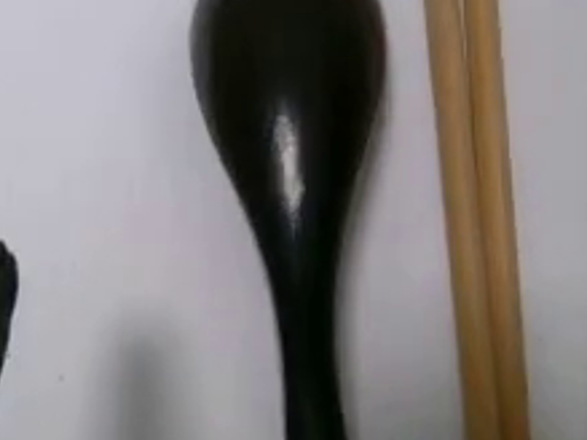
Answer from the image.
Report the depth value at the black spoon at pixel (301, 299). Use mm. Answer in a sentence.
From the look of it, the black spoon at pixel (301, 299) is 167 millimeters from the camera.
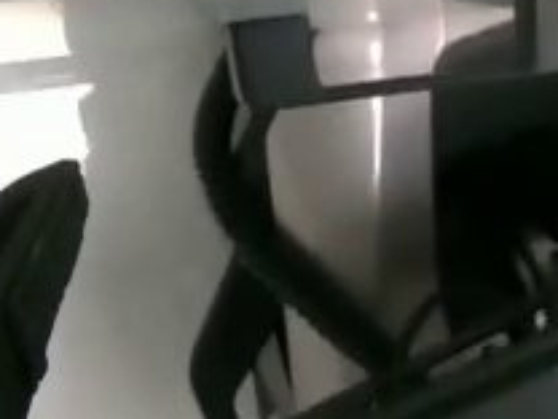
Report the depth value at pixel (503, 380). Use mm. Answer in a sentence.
From the look of it, pixel (503, 380) is 226 millimeters from the camera.
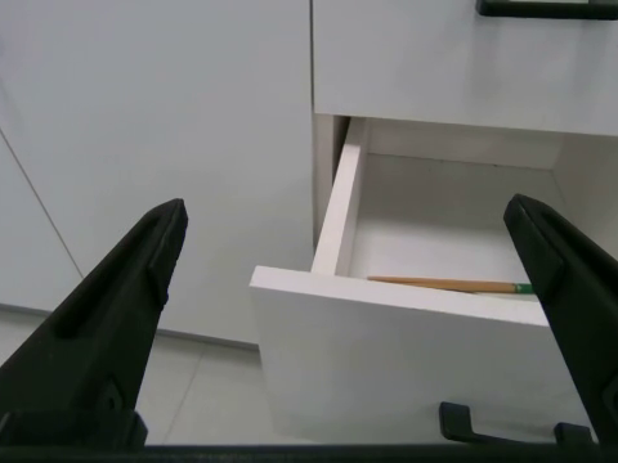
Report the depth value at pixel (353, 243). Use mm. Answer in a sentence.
From the look of it, pixel (353, 243) is 516 millimeters from the camera.
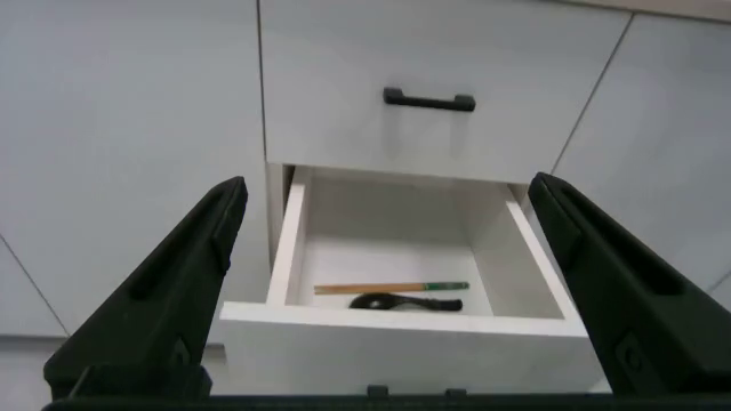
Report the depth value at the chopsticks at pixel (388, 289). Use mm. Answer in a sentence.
From the look of it, the chopsticks at pixel (388, 289) are 562 millimeters from the camera.
